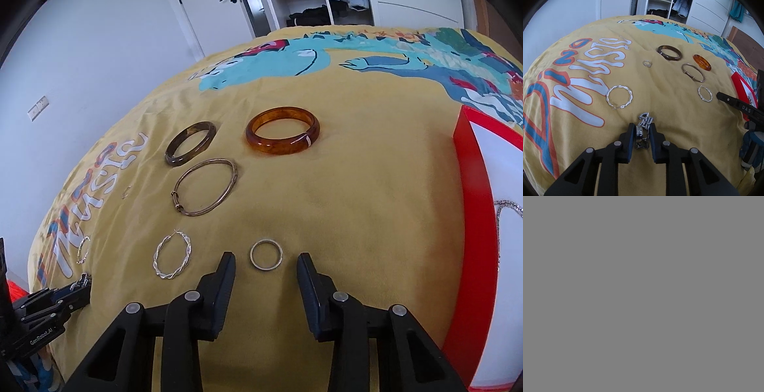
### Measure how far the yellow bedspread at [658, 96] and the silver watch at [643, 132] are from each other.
They're about 6.0 cm apart.

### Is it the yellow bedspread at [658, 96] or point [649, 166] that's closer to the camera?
Point [649, 166] is nearer the lens.

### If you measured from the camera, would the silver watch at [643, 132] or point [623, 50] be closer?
The silver watch at [643, 132] is closest.

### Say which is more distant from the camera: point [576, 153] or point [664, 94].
Point [664, 94] lies farther out.

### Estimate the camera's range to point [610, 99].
12.4 cm from the camera.

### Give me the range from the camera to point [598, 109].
11.0 cm or so.

